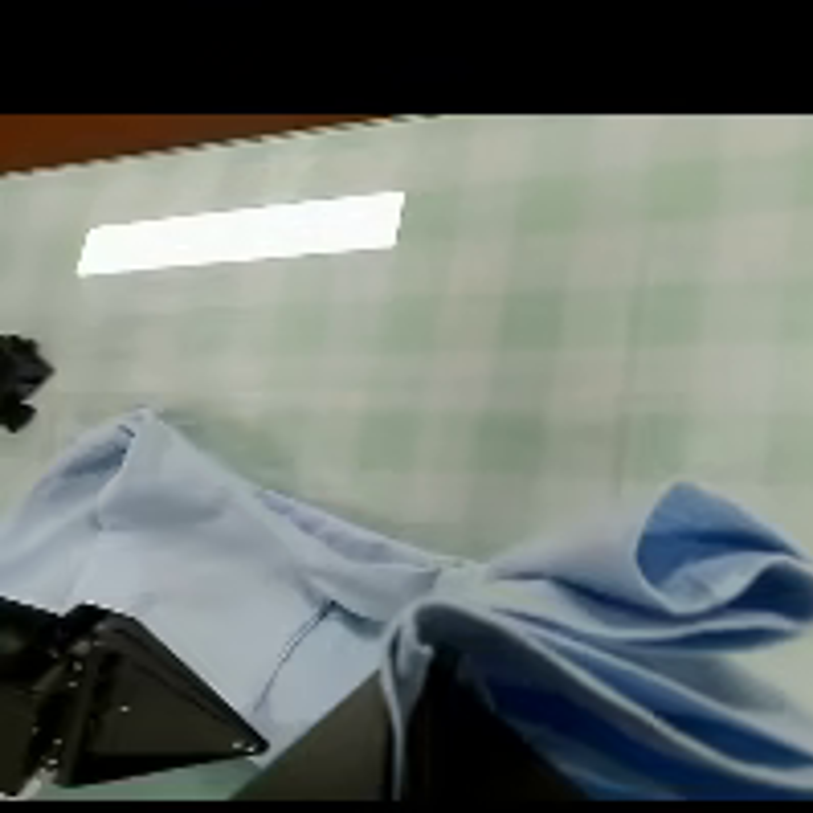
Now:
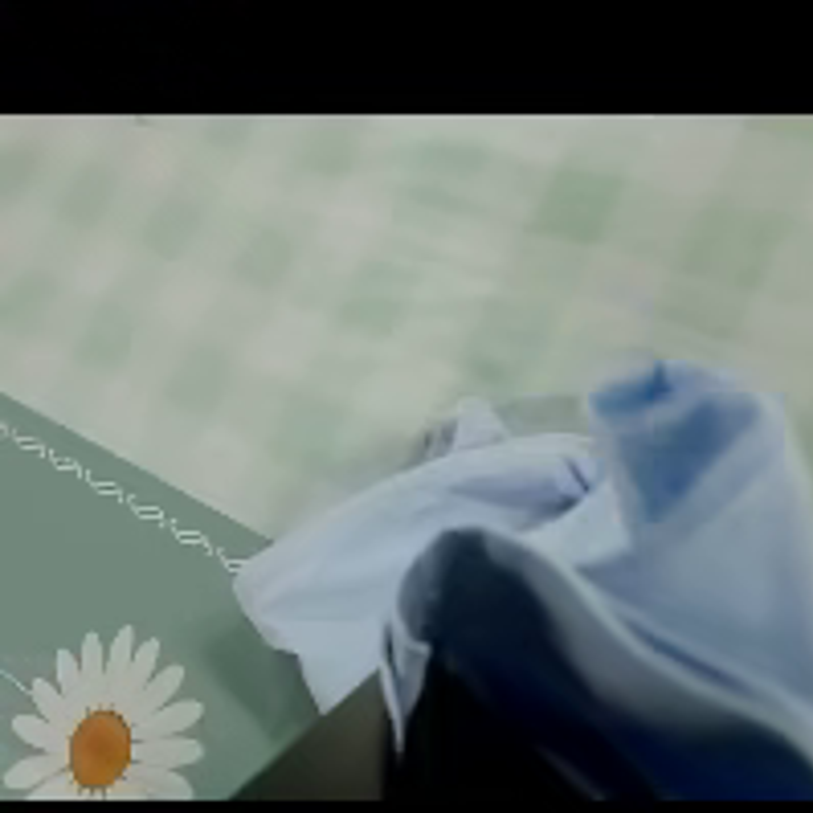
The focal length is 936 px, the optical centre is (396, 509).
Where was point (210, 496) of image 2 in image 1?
out of view
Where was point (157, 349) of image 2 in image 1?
out of view
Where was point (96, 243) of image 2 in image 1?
out of view
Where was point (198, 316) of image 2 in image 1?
out of view
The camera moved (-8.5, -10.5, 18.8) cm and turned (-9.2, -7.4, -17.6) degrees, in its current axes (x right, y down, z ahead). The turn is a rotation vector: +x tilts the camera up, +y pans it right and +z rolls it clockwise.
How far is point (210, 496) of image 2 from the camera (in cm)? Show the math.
In image 1: out of view, so can't triangulate
Estimated depth ≈ 48.4 cm
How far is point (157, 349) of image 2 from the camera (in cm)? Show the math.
In image 1: out of view, so can't triangulate
Estimated depth ≈ 53.6 cm
